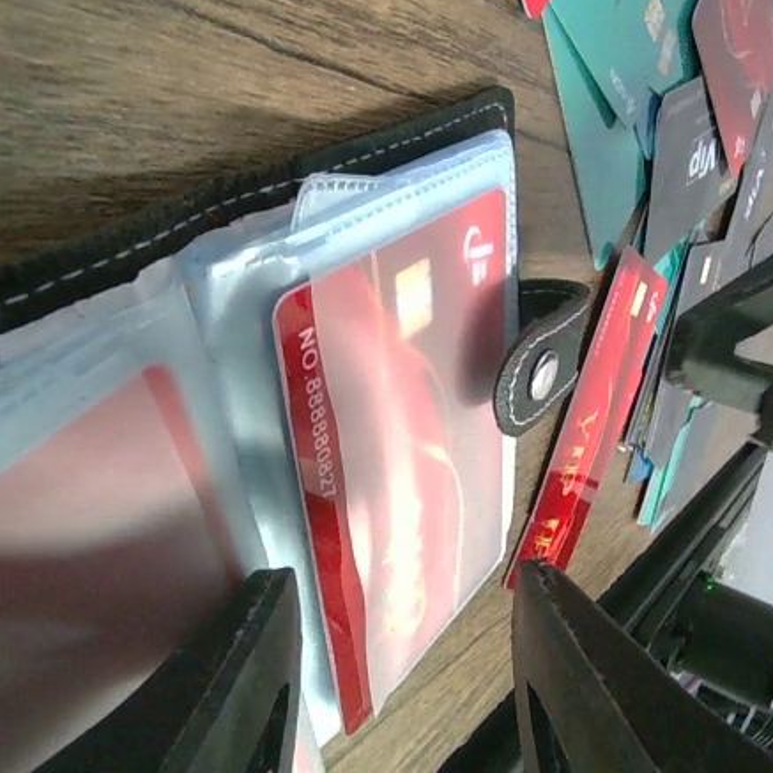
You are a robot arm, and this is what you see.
Would the gripper still be short of the red VIP card at <736, 13> after advancing 300 millimeters in the direction it points? True or false?
Answer: false
Is the red VIP card at <736, 13> to the gripper's left or to its right?
Answer: right
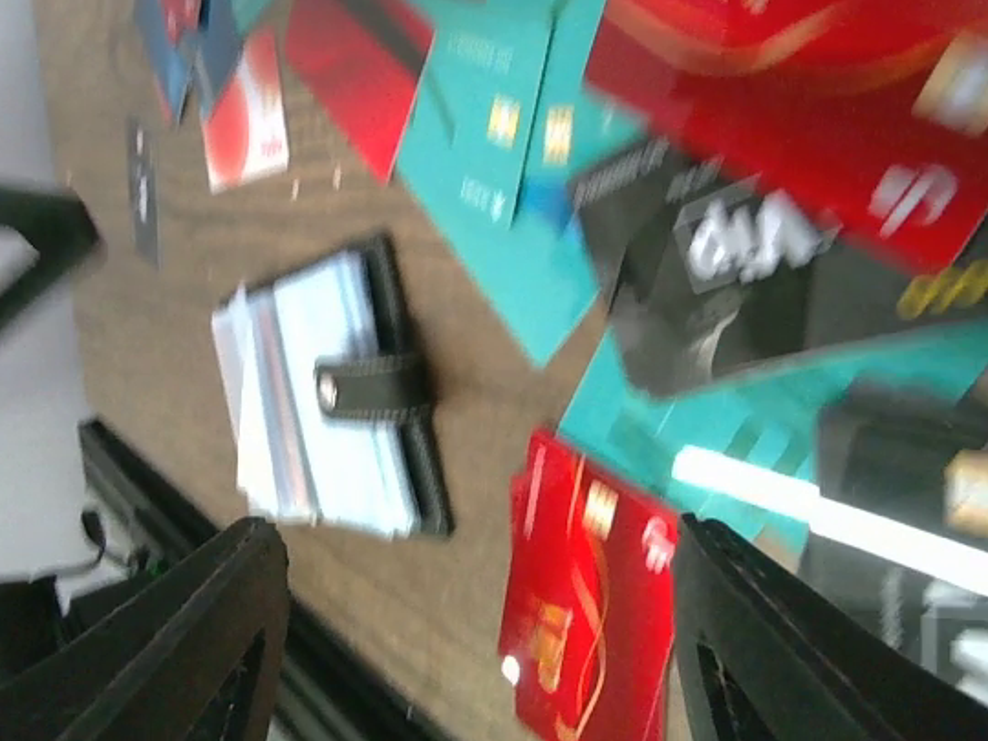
Would the gripper still be short of the red VIP card at <831, 37> after advancing 40 millimeters in the direction it points? True or false?
Answer: true
Is the red VIP card at <831, 37> to the gripper's left or to its right?
Answer: right
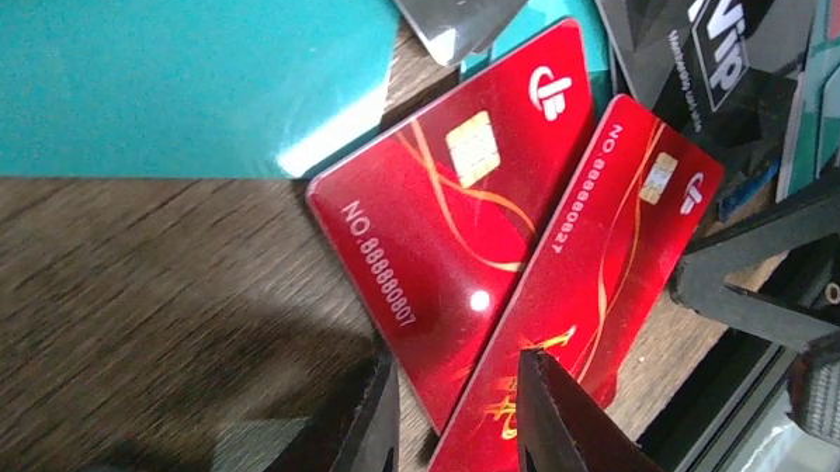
Would the gripper still be short of the red credit card at <641, 190> after advancing 20 millimeters in the direction it points? True or false?
Answer: true
Is the red credit card at <641, 190> to the gripper's left or to its right?
Answer: right
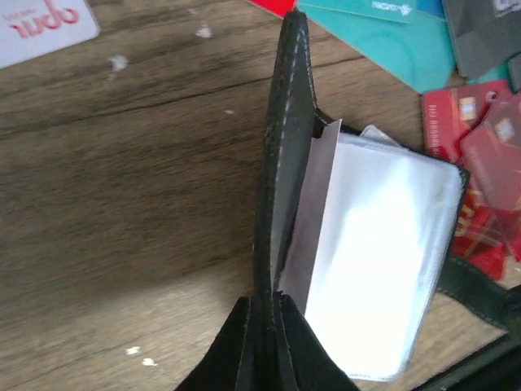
Would the gripper still be short of the white-pink card at <37, 28> after advancing 78 millimeters in the direction it points? True or false?
Answer: false
Is the teal card at <413, 50> to the gripper's left or to its right?
Answer: right
